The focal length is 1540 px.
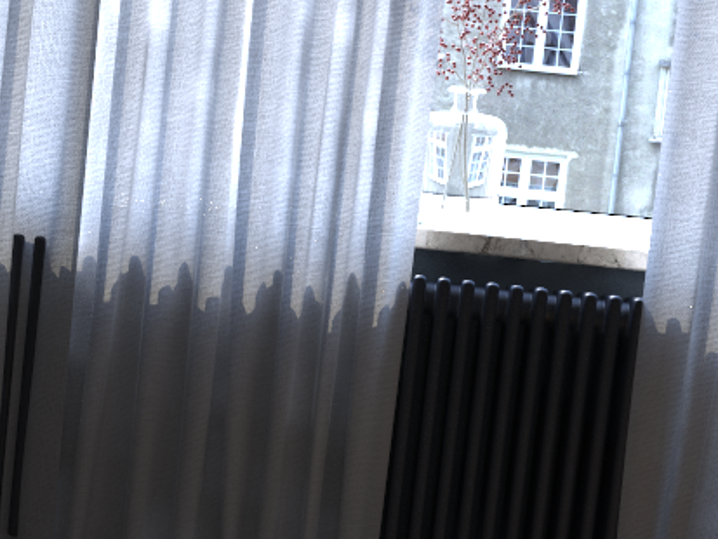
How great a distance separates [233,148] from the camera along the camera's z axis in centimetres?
296

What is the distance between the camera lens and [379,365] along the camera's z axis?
2928mm

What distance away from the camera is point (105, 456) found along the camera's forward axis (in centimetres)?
297

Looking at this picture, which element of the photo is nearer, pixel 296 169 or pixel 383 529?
pixel 296 169

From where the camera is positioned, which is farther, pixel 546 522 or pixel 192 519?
pixel 546 522

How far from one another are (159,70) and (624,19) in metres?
1.01

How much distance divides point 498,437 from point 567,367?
231 millimetres

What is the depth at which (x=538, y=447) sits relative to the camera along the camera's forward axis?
3050mm

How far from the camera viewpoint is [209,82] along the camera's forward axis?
2.96m

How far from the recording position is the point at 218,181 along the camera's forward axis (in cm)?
291

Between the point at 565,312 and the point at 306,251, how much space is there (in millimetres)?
504

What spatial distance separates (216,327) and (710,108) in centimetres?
100

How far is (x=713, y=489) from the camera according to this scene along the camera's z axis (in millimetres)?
2946

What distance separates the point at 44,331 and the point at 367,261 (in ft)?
2.10

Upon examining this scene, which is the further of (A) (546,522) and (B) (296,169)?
(A) (546,522)

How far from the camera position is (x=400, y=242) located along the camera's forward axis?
295 cm

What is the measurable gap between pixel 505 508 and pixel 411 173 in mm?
689

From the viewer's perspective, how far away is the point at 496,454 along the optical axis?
297 centimetres

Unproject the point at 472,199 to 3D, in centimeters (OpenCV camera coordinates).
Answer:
(22, -14, 310)

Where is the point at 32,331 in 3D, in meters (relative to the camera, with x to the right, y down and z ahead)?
(-0.64, 0.12, 2.98)

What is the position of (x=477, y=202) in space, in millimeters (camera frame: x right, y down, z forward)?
(232, -130, 3104)
